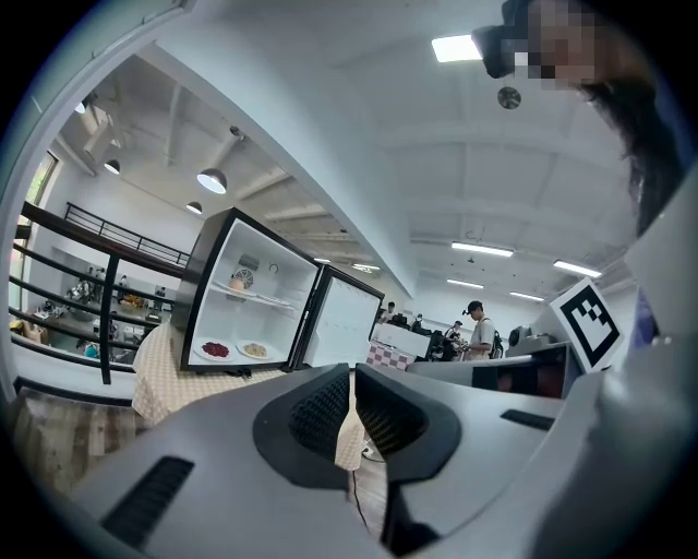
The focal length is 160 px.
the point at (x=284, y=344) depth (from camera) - 643 mm
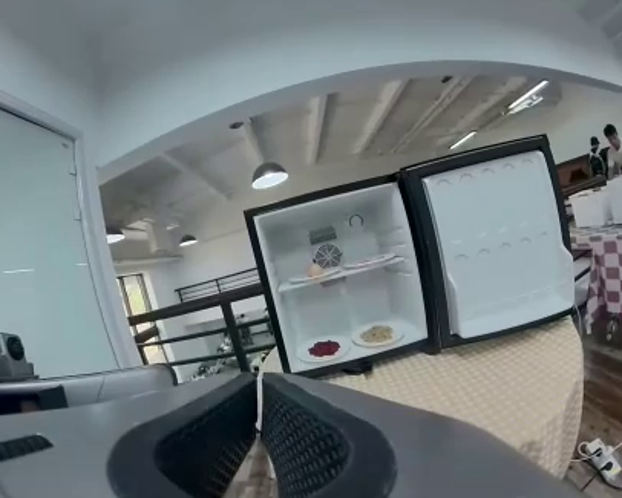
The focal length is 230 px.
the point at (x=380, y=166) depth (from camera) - 5394 mm
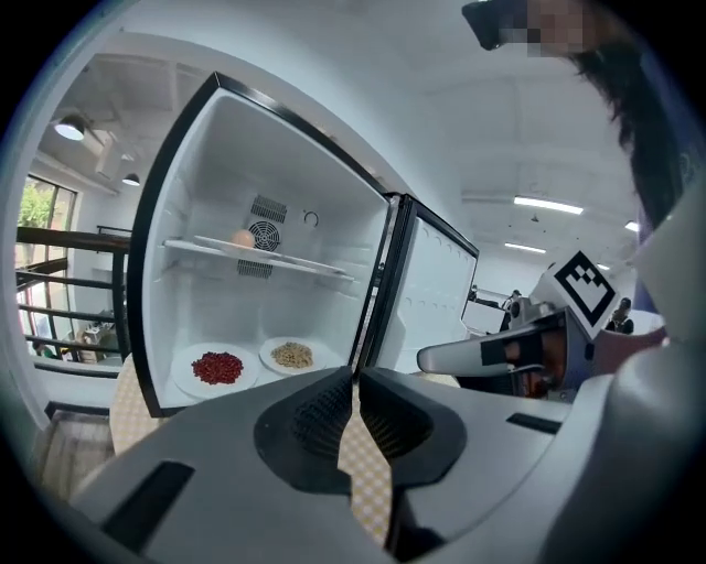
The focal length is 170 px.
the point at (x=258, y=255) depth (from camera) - 220 mm
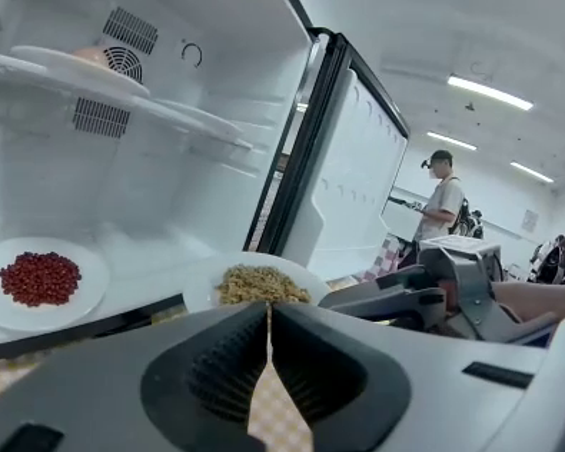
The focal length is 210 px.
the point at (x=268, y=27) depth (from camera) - 244 mm
